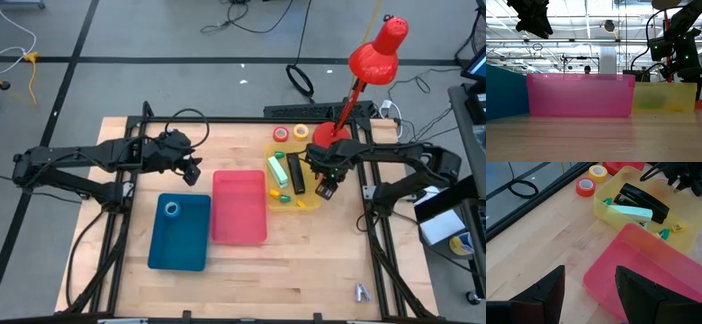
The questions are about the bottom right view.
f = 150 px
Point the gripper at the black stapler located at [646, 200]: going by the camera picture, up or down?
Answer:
Up.
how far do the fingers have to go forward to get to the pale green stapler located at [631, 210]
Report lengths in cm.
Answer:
28.6 cm.
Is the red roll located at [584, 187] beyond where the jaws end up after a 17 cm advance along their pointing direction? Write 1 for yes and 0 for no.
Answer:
1
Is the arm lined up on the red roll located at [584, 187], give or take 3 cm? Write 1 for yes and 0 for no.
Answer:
0
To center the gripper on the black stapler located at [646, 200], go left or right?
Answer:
Right.
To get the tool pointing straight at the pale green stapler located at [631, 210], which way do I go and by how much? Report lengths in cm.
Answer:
13.3 cm right and 0.9 cm up.
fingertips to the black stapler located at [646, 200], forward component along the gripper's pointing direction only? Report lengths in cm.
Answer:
31.3 cm.
